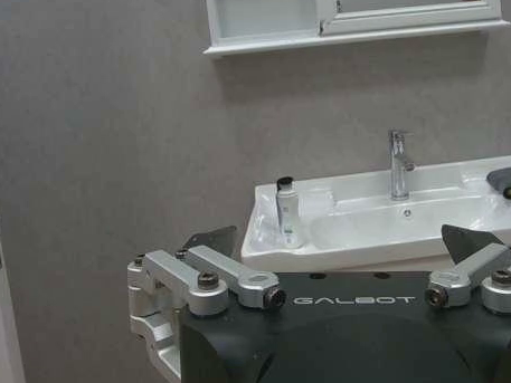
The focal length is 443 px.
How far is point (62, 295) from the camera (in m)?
1.19
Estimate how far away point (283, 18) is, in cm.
114.1
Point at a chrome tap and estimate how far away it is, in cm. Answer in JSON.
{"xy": [399, 162], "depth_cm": 113.4}
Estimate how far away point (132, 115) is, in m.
1.15
